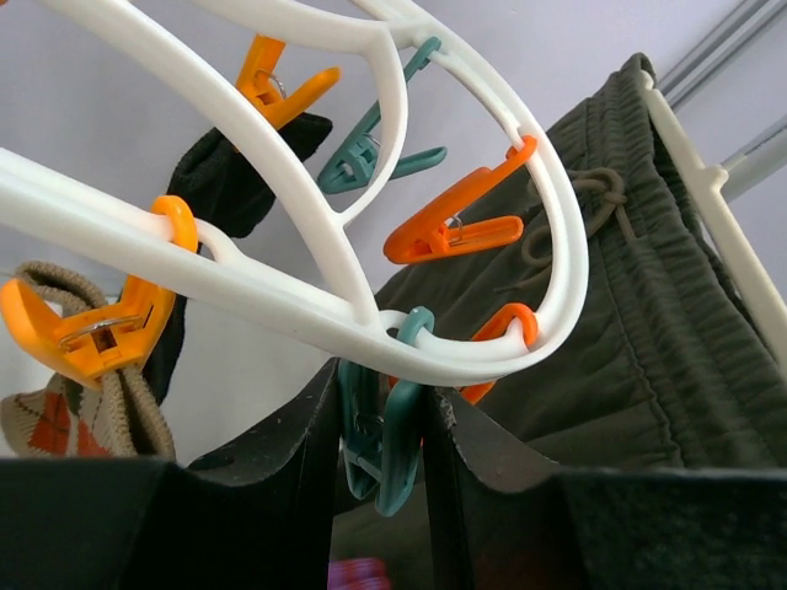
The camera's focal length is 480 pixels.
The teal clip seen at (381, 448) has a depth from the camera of 131 mm.
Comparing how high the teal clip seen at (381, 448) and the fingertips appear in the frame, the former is lower.
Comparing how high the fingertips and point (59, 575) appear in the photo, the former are higher.
